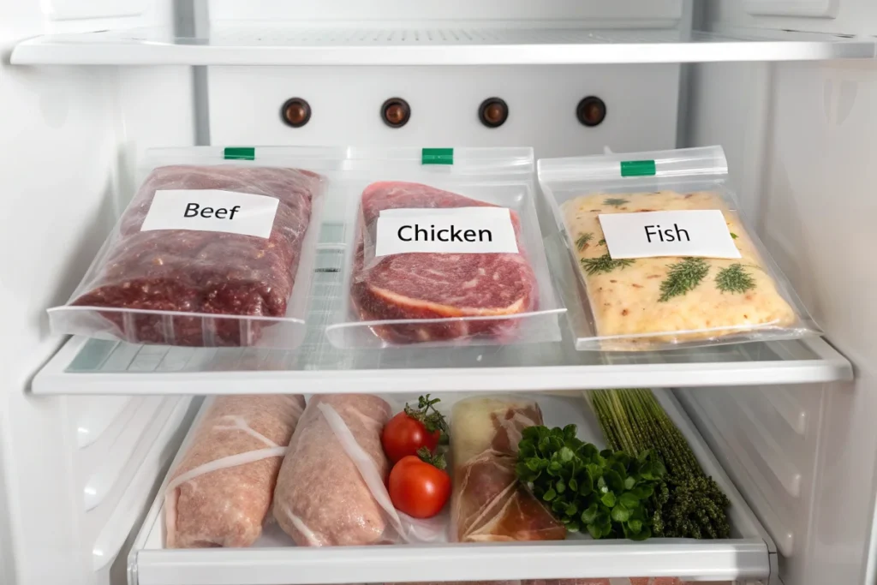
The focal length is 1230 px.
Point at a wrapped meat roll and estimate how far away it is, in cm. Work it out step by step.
Location: (229, 472)
Edges: (186, 547), (276, 395)
Apparent size = √((276 − 186)² + (547 − 395)²) = 177 px
Physical size ≈ 14.6 cm
Depth = focal length × physical size / apparent size = 1230 × 14.6 / 177 = 101.5 cm
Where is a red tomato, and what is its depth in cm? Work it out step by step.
Location: (418, 487)
Edges: (393, 469), (444, 505)
Apparent size = √((444 − 393)² + (505 − 469)²) = 62 px
Physical size ≈ 5.1 cm
Depth = focal length × physical size / apparent size = 1230 × 5.1 / 62 = 101.2 cm
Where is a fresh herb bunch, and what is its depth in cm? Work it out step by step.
Location: (588, 482)
Edges: (518, 447), (652, 514)
Apparent size = √((652 − 518)² + (514 − 447)²) = 150 px
Physical size ≈ 12.0 cm
Depth = focal length × physical size / apparent size = 1230 × 12.0 / 150 = 98.4 cm
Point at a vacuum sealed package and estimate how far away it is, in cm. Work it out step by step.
Location: (207, 252)
Edges: (55, 331), (341, 157)
Apparent size = √((341 − 55)² + (331 − 157)²) = 335 px
Physical size ≈ 25.3 cm
Depth = focal length × physical size / apparent size = 1230 × 25.3 / 335 = 92.9 cm
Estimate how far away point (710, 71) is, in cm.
116.0
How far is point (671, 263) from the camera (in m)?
0.943
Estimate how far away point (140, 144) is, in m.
1.083
